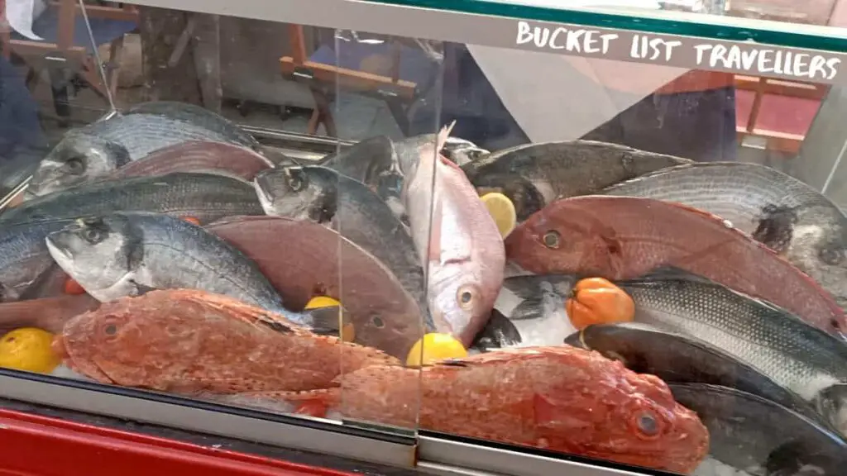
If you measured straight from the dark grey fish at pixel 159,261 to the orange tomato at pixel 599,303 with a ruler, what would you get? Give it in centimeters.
50.0

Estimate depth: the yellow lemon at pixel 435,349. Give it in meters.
1.108

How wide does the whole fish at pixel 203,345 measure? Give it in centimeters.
10.9

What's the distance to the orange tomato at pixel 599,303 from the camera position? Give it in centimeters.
118.0

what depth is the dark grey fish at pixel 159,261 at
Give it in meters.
1.195

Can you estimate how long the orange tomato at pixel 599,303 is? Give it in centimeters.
7.8

